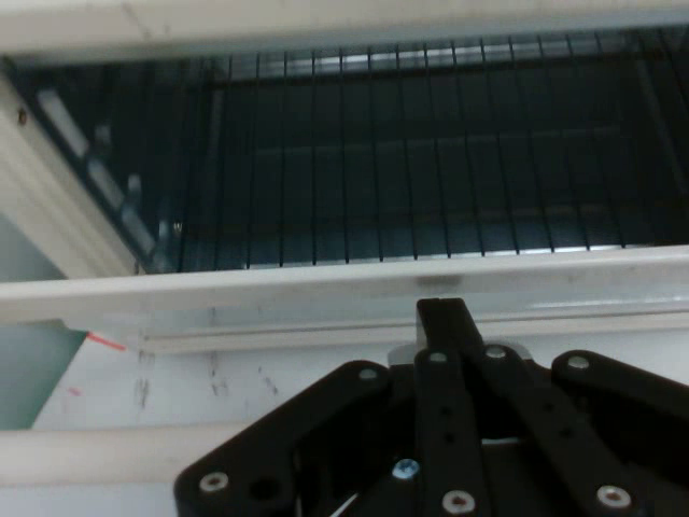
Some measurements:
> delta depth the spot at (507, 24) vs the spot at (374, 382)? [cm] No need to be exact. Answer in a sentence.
I'd say 6 centimetres.
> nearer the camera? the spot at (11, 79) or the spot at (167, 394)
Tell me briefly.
The spot at (11, 79).
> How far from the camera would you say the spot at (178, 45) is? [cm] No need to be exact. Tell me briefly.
20 centimetres, roughly.
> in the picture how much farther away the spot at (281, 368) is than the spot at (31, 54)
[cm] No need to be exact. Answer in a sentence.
The gap is 27 centimetres.
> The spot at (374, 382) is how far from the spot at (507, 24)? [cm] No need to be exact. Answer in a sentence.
The distance is about 12 centimetres.
